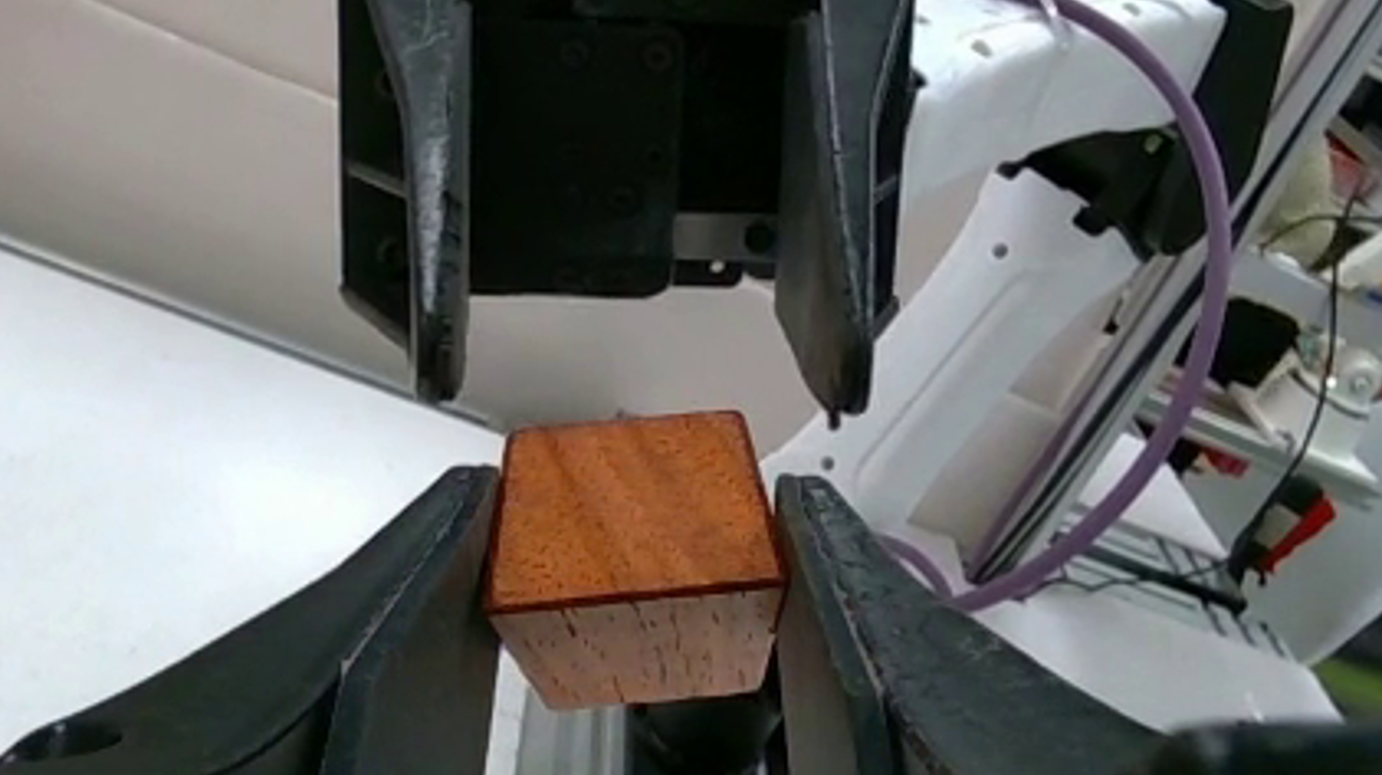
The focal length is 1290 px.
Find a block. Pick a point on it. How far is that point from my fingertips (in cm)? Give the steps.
Where the fingertips would meet: pixel (635, 494), depth ≈ 14.9 cm
Block: pixel (635, 573), depth ≈ 12.6 cm
Ahead = object depth − fingertip depth = 12.6 − 14.9 = -2.3 cm
Right of the fingertips ≈ 0.1 cm
Down from the fingertips ≈ 0.5 cm
Straight-line distance = √(ahead² + right² + down²) = √((-2.3)² + 0.1² + 0.5²) = 2.4 cm
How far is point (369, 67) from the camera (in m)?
0.224
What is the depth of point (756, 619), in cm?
13.2
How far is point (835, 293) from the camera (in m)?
0.179
